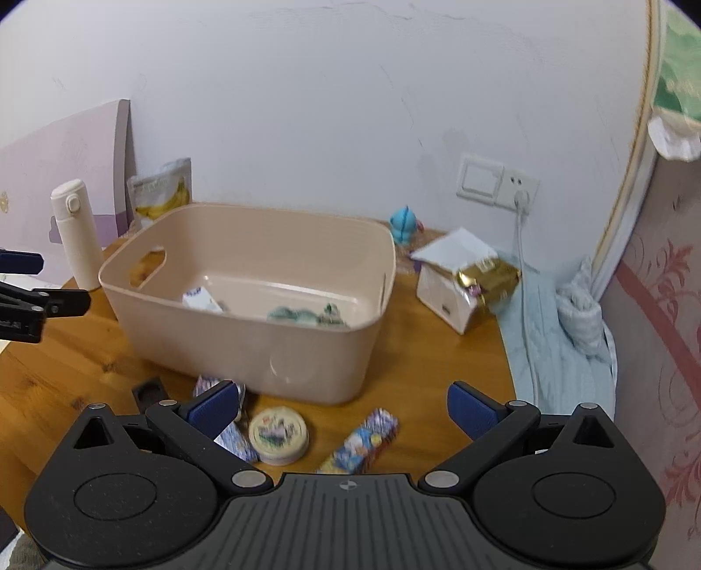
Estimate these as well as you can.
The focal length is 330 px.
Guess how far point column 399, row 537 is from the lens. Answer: 4.2 centimeters
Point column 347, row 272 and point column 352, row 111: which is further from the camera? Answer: Point column 352, row 111
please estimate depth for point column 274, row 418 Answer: 28.0 centimeters
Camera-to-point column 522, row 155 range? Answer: 54.2 centimeters
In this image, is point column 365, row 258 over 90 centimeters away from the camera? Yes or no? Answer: No
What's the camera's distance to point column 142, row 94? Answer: 54.1 centimeters
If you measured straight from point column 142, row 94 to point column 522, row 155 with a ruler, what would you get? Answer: 87.3 centimeters
